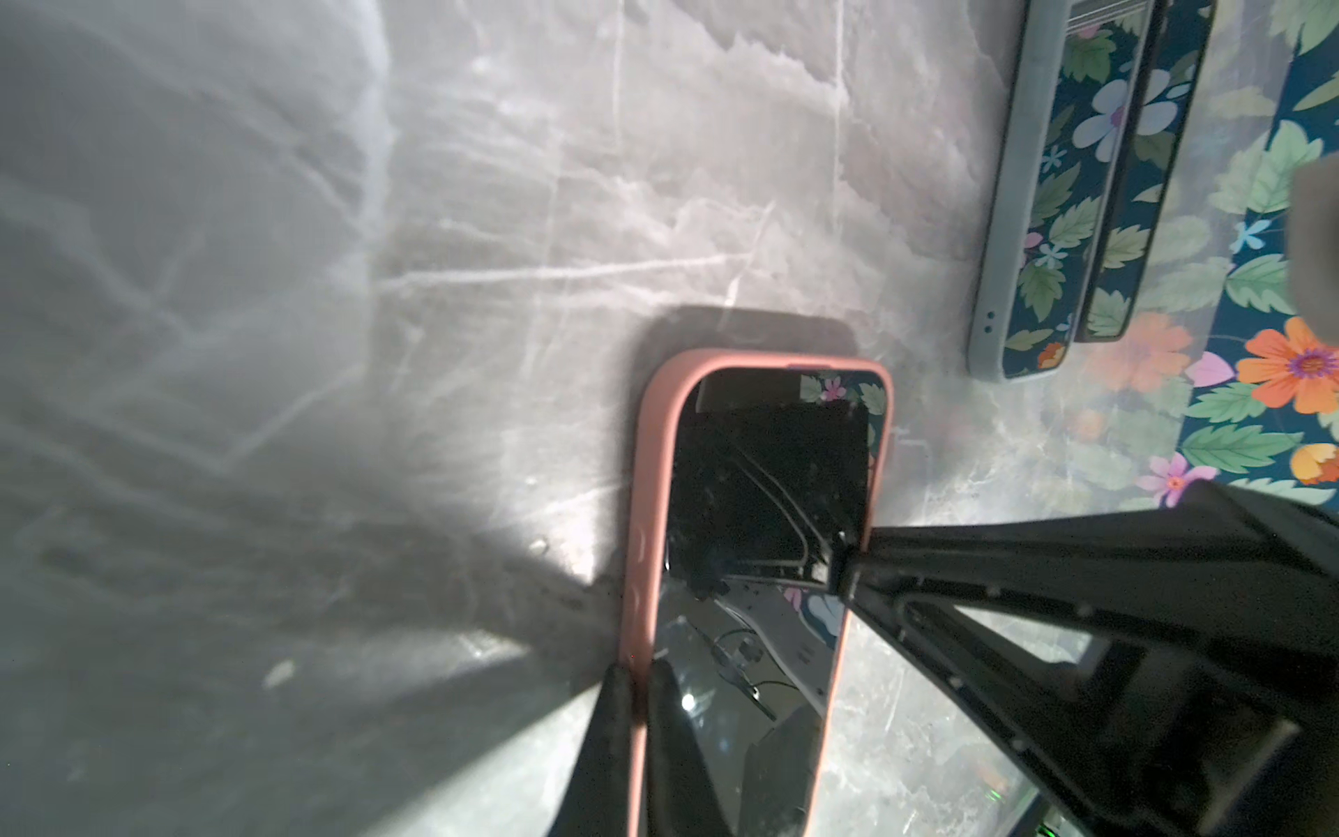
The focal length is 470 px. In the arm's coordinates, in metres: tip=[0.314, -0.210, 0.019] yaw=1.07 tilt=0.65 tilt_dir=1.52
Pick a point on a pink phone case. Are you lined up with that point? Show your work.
Pink phone case: at (647, 508)
Going straight down, the gripper lands at: (612, 664)
Offset right in the picture ~ 0.003 m
Offset up in the picture ~ 0.037 m
Picture right, in the arm's axes = (cos(yaw), sin(yaw)) = (cos(1.07), sin(1.07)) = (0.480, 0.877)
Picture up, in the arm's axes = (-sin(yaw), cos(yaw)) = (-0.877, 0.480)
Move = offset right * picture right + offset up * picture up = 0.003 * (0.480, 0.877) + 0.037 * (-0.877, 0.480) = (-0.031, 0.020) m
Target = tip + move = (0.314, -0.210) + (-0.031, 0.020) = (0.283, -0.190) m
Distance to move = sqrt((-0.031)**2 + 0.020**2) = 0.037 m
Lined up (within 0.02 m)? 0.037 >= 0.02, so no
